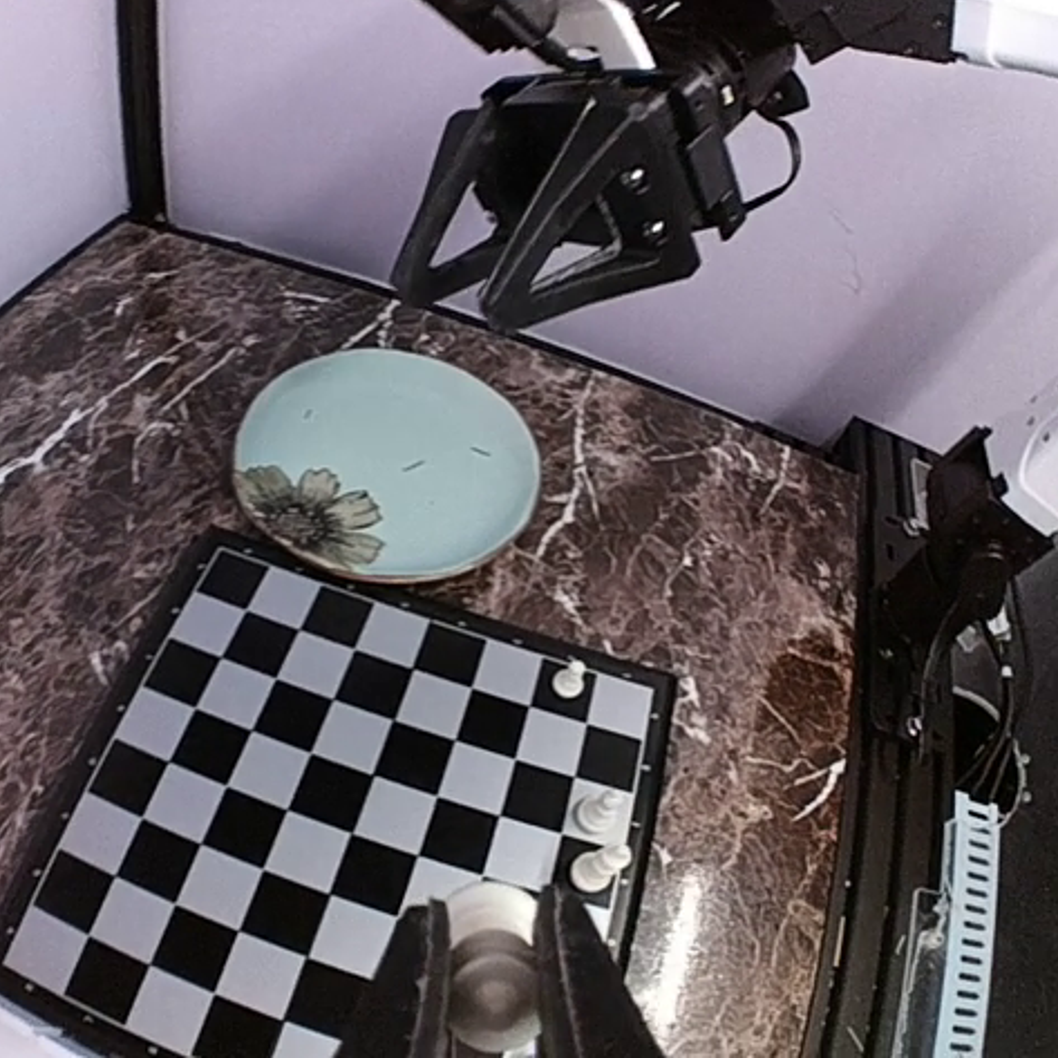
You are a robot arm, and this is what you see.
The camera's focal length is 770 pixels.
Operator: To pick up the pale green flowered plate at (385, 464), how wide is it across?
(a) 192 millimeters (b) 402 millimeters
Robot: a
Operator: Order the board at (320, 754) and the pale green flowered plate at (385, 464) by distance to the camera: which is closest?
(a) the pale green flowered plate (b) the board
Robot: b
Operator: What's the camera depth reading for the small white pawn at (593, 868)?
(a) 852 millimeters (b) 317 millimeters (c) 519 millimeters (d) 1397 millimeters
Robot: b
